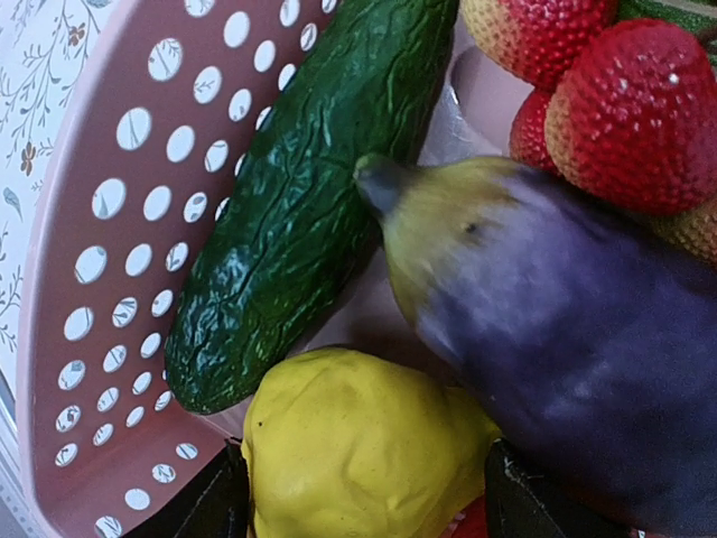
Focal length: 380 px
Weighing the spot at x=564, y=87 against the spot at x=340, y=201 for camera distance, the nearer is the spot at x=564, y=87.
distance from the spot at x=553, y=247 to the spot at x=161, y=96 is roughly 7.9 cm
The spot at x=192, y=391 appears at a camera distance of 9.9 cm.
